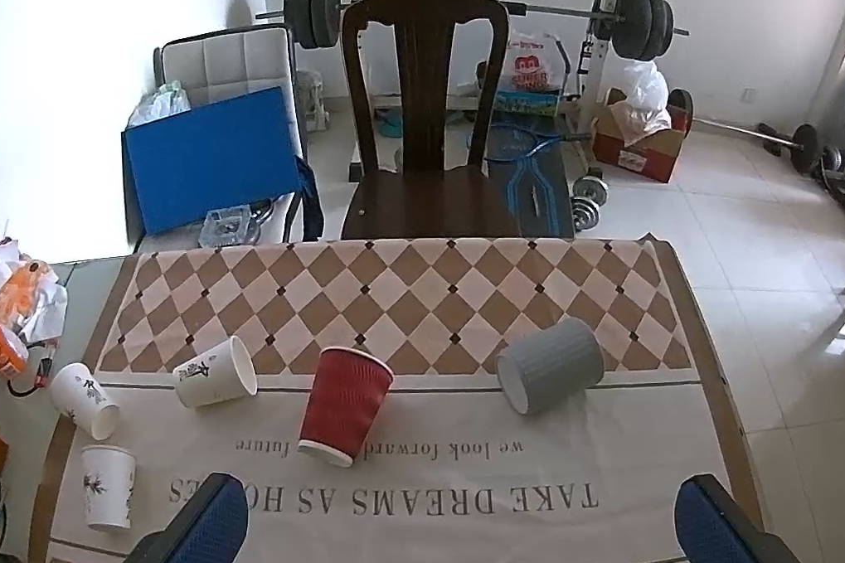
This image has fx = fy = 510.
**Question:** Is the red cup located at (352, 383) narrow enough to fit between the fingers when they open to 200 millimeters?
**Answer:** yes

**Question:** Please state how far the red cup located at (352, 383) has to travel left/right, up/down and forward/back, in directions relative to the camera, to get to the plain white cup located at (218, 376). [millimetres]
**Answer:** left: 162 millimeters, up: 3 millimeters and forward: 13 millimeters

